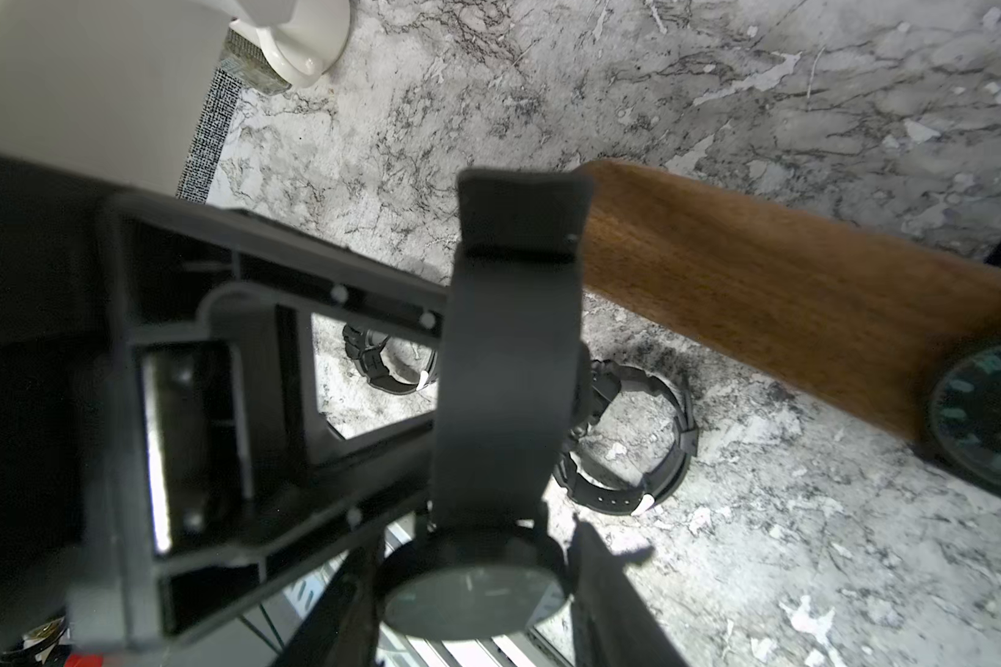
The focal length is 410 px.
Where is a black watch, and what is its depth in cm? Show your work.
Location: (614, 379)
Endpoints: (606, 513), (655, 375)
Apparent size = √((655 - 606)² + (513 - 375)²) = 146 px
Physical size ≈ 7.3 cm
Distance from the camera = focal length · physical size / apparent size = 410 · 7.3 / 146 = 20.5 cm
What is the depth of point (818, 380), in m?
0.13
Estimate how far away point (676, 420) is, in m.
0.20
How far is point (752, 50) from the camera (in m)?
0.22
